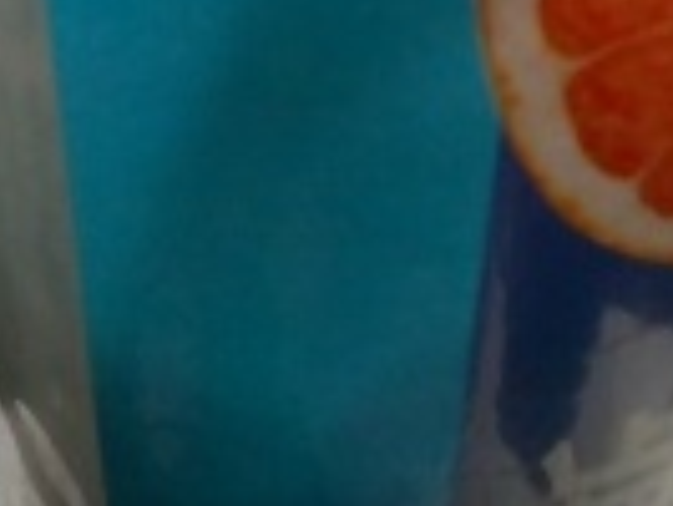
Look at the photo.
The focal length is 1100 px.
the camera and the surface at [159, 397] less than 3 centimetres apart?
No

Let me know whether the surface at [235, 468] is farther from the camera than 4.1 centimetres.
Yes

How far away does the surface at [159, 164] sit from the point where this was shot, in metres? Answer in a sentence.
The surface at [159, 164] sits 0.059 metres from the camera.

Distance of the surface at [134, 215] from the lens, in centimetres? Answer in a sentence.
The distance from the camera to the surface at [134, 215] is 6.1 centimetres.

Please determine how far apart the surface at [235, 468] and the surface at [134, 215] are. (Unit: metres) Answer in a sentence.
The 3D distance between the surface at [235, 468] and the surface at [134, 215] comes to 0.019 metres.

